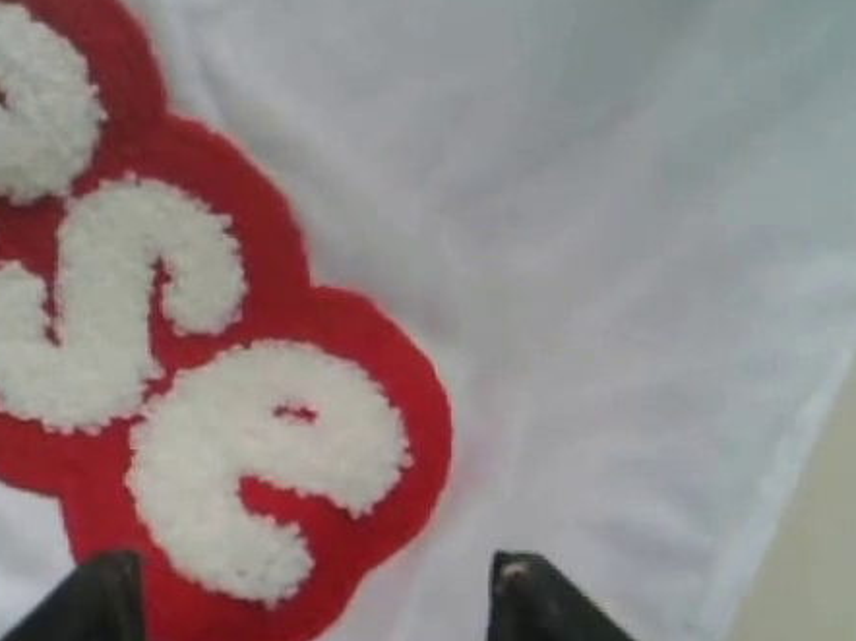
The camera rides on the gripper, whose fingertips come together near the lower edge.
fingertips to the white T-shirt seen at (622, 179) along approach axis (inches): 3.0
gripper lateral delta to the white T-shirt seen at (622, 179) (inches; use signs: + is right): 2.2
gripper-frame vertical shift to the white T-shirt seen at (622, 179) (inches; use signs: + is up): 1.7
